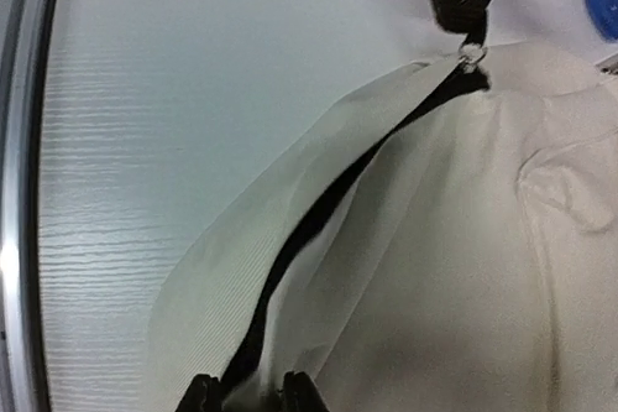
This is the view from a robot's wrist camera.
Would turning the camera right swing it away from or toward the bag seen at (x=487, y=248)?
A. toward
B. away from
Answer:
A
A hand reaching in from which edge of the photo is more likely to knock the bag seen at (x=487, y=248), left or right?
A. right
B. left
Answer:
A
